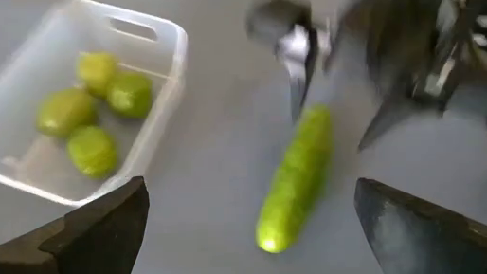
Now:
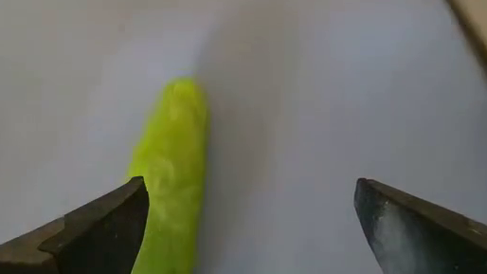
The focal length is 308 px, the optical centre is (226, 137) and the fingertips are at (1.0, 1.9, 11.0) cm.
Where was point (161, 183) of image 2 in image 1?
[289, 169]
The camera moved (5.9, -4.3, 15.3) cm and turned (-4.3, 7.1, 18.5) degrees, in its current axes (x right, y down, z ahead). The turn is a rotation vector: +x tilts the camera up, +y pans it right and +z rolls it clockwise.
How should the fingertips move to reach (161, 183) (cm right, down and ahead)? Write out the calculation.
Match in image 1: (289, 169)
Lens distortion: small
With the camera's turn undone = (289, 169) rotated by (4.3, -7.1, -18.5) degrees = (254, 131)
Disparity in x = 254 - 161 = 93 px
Pixels from centre = 254 - 226 = 28 px
Depth = (focal length · move right - pixels from centre · move ahead) / disparity = (308 · 5.9 - 28 · 15.3) / 93 = (1817.2 - 428.4) / 93 = 1388.8 / 93 = 14.9 cm
Right of the camera = (x - centre x) · depth / focal length = (161 - 226) · 14.9 / 308 = -3.1 cm
Down from the camera = (y - centre y) · depth / focal length = (183 - 137) · 14.9 / 308 = 2.2 cm
Offset = (right, down, depth) - fingertips = (-3.1, 2.2, 14.9) - (1.0, 1.9, 11.0) = (-4.1, 0.3, 3.9) cm
Between the fingers? no
